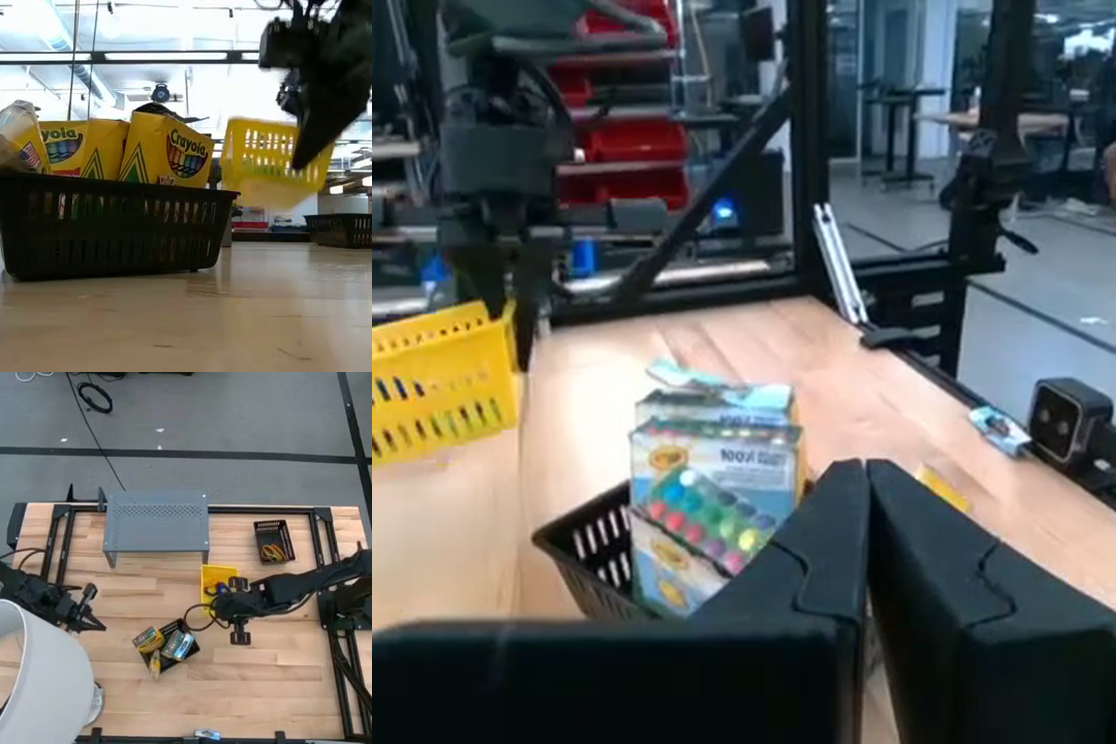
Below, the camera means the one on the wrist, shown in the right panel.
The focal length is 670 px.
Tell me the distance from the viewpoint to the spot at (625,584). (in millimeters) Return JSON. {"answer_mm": 342}
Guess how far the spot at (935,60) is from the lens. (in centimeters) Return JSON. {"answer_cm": 487.1}
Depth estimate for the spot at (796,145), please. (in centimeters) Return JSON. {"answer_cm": 74.6}
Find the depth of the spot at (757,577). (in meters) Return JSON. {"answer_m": 0.068}
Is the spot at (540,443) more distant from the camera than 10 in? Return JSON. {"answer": true}
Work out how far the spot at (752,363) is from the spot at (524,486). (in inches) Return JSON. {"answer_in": 9.7}
